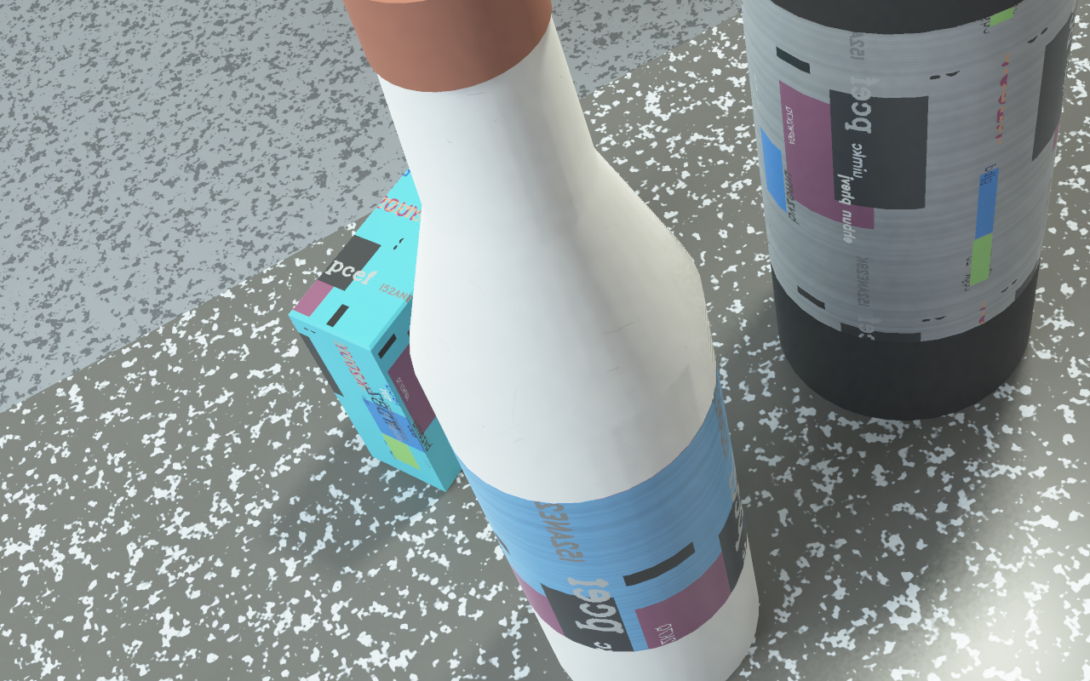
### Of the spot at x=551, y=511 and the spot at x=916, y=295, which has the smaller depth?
The spot at x=551, y=511.

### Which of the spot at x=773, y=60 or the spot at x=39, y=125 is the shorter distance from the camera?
The spot at x=773, y=60.

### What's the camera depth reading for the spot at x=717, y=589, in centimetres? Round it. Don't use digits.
Thirty-two centimetres.

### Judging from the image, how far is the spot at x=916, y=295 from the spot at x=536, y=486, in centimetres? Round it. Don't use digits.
Thirteen centimetres.

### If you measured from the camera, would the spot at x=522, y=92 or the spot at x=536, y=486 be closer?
The spot at x=522, y=92.

